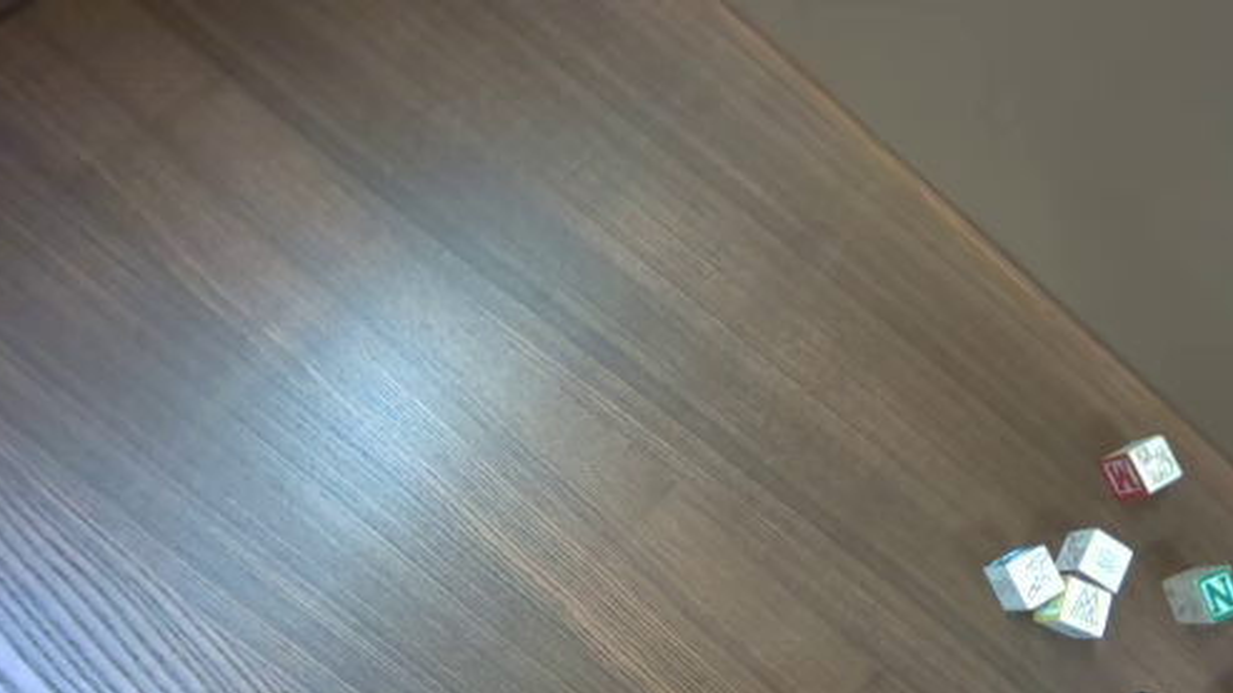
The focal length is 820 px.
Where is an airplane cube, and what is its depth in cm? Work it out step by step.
Location: (1096, 554)
Edge pixels: (1064, 543), (1126, 569)
Span in the image = √((1126 − 1064)² + (569 − 543)²) = 67 px
Real span ≈ 4.1 cm
Distance from the camera = focal length × real span ÷ span in the image = 820 × 4.1 ÷ 67 = 50.2 cm
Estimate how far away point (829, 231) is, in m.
0.548
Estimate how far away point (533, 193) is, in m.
0.511
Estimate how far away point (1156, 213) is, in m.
0.490
